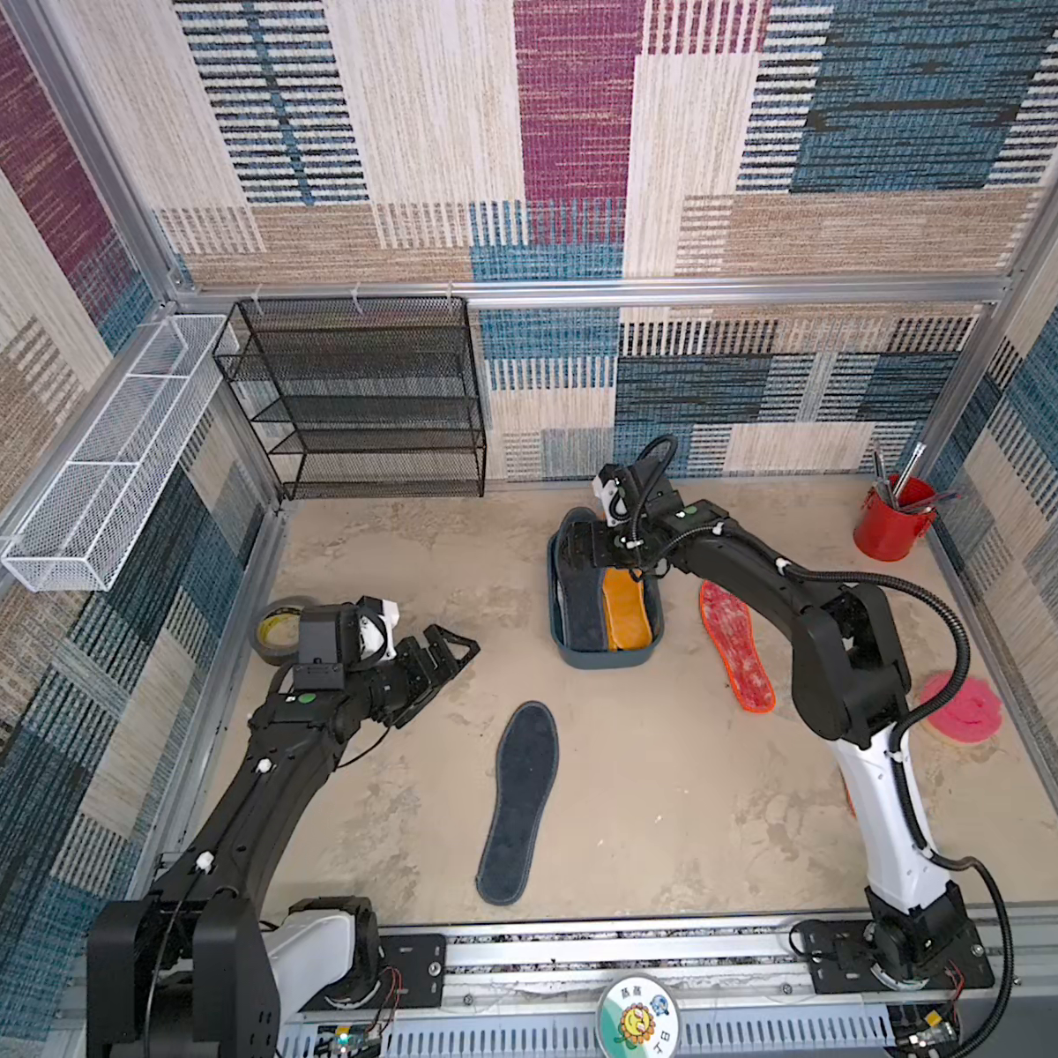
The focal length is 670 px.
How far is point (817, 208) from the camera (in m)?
0.890
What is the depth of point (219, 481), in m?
1.103
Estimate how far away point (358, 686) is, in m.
0.701
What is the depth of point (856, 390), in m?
1.130
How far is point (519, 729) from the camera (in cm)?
92.6
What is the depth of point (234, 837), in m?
0.471
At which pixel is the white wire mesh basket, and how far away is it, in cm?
(88, 521), 73.0 cm
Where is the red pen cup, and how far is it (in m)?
(891, 518), 1.050 m
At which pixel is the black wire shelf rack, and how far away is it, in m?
(344, 391), 1.105 m
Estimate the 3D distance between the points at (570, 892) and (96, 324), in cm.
89.6
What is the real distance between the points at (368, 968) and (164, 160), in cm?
96.3
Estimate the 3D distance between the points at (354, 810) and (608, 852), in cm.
33.4
